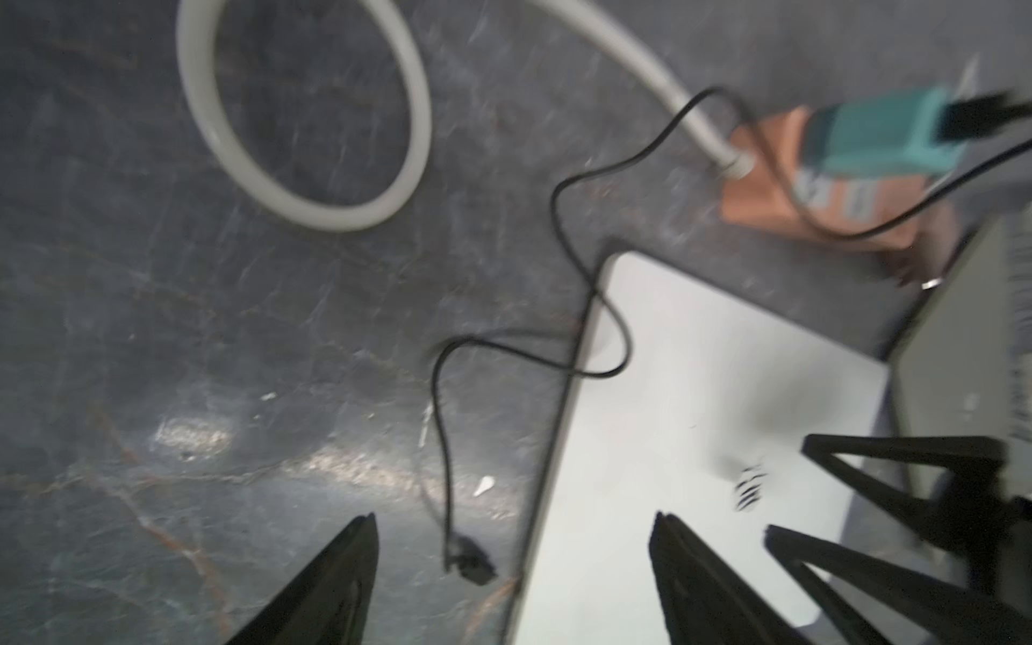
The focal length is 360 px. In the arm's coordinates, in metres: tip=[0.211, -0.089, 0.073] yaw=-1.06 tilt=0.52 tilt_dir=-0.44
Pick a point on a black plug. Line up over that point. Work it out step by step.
Black plug: at (471, 558)
Going straight down, the gripper lands at: (443, 419)
Error right in the picture ~ 0.011 m
Error up in the picture ~ -0.069 m
Picture right, in the arm's axes = (cos(yaw), sin(yaw)) = (cos(-1.06), sin(-1.06)) = (0.489, -0.872)
Picture up, in the arm's axes = (-sin(yaw), cos(yaw)) = (0.872, 0.489)
Move = error right * picture right + error up * picture up = 0.011 * (0.489, -0.872) + (-0.069) * (0.872, 0.489) = (-0.055, -0.043) m
New position = tip + move = (0.211, -0.089) + (-0.055, -0.043) = (0.156, -0.132) m
Distance to move = sqrt((-0.055)**2 + (-0.043)**2) = 0.070 m
Lined up to begin with (within 0.02 m)? 0.070 >= 0.02, so no
